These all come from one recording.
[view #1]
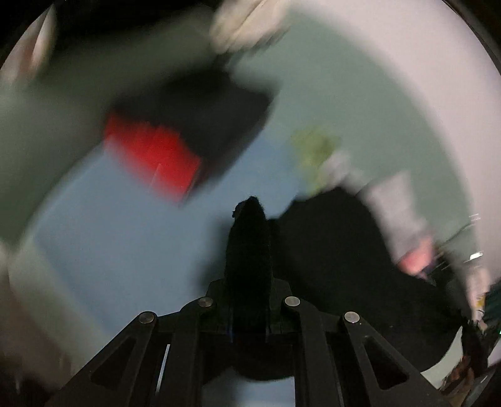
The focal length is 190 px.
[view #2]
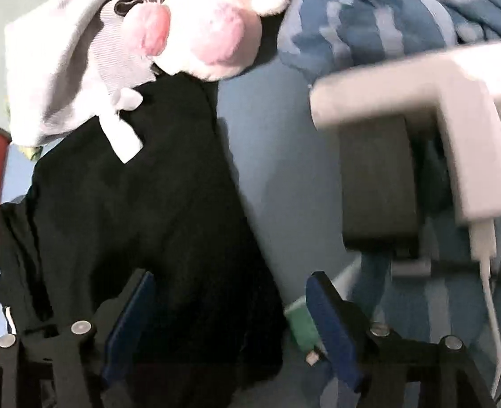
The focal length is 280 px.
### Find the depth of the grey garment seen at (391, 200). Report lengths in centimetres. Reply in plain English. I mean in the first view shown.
Depth: 39.4 cm.

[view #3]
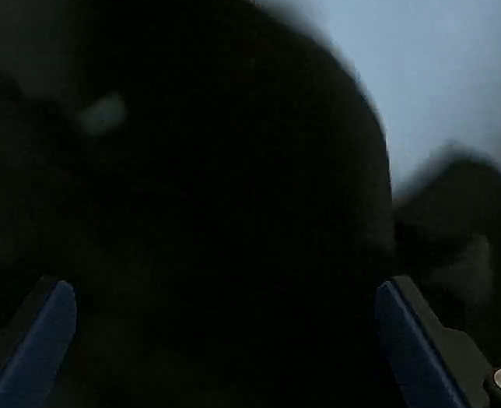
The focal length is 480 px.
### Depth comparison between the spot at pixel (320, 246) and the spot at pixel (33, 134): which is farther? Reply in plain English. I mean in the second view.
The spot at pixel (33, 134) is further away.

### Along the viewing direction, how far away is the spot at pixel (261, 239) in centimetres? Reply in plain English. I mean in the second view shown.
Roughly 22.0 cm.

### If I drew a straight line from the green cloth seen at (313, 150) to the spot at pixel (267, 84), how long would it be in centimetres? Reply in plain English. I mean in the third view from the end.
That's roughly 24.4 cm.

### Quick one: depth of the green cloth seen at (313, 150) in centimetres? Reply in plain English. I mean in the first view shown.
Depth: 50.5 cm.

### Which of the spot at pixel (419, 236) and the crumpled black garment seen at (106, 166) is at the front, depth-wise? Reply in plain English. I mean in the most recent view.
Going with the crumpled black garment seen at (106, 166).

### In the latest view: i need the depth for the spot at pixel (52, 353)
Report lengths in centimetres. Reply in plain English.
About 10.6 cm from the camera.

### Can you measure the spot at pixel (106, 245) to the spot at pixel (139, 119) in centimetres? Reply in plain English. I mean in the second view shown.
Around 14.4 cm.

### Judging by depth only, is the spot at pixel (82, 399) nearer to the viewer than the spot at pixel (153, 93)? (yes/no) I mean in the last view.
Yes.

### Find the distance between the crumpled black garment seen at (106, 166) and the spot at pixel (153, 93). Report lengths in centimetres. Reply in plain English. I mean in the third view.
My estimate is 3.2 cm.

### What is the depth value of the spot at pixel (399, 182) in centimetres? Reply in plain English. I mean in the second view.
Somewhere near 11.8 cm.

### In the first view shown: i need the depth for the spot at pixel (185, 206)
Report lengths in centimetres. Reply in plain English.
I'd estimate 31.1 cm.

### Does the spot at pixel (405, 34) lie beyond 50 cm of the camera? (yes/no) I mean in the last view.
No.

